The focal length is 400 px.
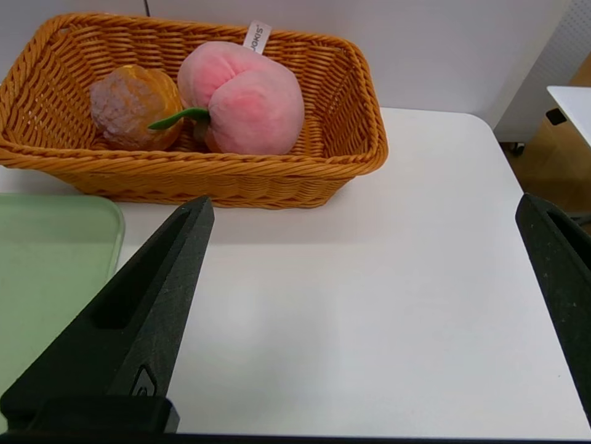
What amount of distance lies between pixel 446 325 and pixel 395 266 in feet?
0.223

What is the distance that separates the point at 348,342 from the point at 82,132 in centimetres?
31.1

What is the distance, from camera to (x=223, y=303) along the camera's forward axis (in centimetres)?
32.3

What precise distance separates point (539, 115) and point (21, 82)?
64.30 inches

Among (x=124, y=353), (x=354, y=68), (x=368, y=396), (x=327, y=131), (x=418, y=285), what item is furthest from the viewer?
(x=327, y=131)

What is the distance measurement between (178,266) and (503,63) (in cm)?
49.8

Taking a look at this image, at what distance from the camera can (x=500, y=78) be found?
478 millimetres

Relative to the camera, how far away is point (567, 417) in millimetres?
281

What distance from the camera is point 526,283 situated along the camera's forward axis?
35.9cm

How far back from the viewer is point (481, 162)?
1.517 ft

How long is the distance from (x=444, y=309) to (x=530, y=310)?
0.083m

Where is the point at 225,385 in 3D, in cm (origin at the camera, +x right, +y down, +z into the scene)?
(-4.8, 11.4, 28.2)

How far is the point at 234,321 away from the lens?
31.4cm

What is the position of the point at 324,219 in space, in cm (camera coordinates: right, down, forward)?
(2.8, -0.2, 38.8)

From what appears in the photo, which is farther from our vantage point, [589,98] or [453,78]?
[589,98]

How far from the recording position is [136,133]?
0.350 m

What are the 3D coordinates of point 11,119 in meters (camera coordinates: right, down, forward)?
(-0.211, -0.076, 0.316)

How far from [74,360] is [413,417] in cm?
26.1

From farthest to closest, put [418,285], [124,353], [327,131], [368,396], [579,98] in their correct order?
[579,98]
[327,131]
[418,285]
[368,396]
[124,353]

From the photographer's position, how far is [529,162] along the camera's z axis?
1658 mm

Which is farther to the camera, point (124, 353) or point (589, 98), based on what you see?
point (589, 98)

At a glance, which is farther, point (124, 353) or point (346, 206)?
point (346, 206)

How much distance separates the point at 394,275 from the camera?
35.3 centimetres
